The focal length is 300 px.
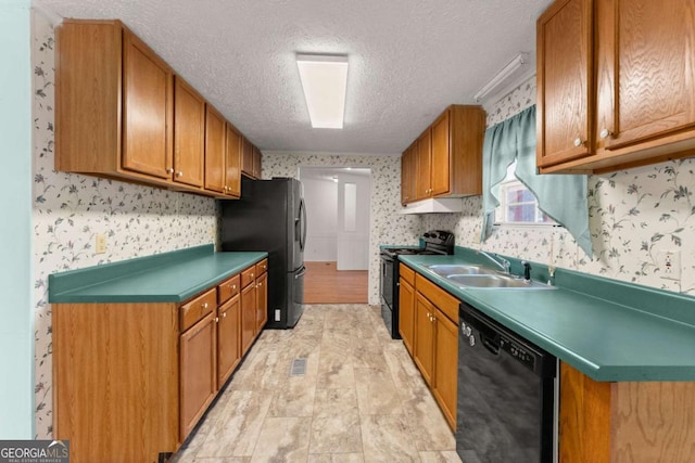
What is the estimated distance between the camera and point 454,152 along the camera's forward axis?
2578 millimetres

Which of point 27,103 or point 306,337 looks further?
point 306,337

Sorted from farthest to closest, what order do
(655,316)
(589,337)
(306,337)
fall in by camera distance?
1. (306,337)
2. (655,316)
3. (589,337)

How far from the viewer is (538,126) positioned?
4.77 feet

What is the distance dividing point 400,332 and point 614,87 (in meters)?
2.59

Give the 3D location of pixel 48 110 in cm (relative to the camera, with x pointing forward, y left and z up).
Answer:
(145, 145, 59)

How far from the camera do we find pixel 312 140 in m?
3.68

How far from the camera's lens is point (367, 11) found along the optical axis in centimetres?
141

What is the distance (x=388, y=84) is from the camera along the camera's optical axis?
2133mm

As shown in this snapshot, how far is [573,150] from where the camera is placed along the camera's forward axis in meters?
1.22

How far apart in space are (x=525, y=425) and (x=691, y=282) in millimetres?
814

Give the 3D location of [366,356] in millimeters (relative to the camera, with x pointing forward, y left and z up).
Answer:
(2770, -177, -1163)

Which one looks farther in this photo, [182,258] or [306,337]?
[306,337]

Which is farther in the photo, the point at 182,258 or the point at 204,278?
the point at 182,258

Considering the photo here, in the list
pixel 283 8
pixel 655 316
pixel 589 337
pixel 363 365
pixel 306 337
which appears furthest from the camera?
pixel 306 337

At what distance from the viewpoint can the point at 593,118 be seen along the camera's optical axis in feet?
3.75

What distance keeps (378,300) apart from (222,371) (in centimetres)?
278

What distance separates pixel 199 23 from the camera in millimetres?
1509

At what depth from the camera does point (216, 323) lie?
196cm

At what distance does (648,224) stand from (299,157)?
12.5 ft

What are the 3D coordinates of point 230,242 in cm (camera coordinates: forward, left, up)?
(343, 135, -13)

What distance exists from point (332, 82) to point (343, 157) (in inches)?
92.0

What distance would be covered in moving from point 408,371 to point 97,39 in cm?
294
